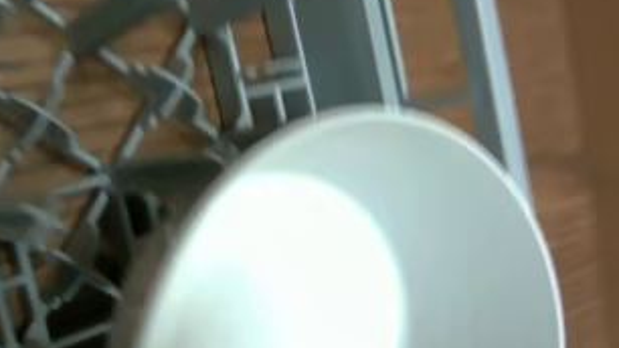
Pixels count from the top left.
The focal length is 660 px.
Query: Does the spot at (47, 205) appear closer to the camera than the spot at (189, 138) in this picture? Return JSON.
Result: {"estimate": true}
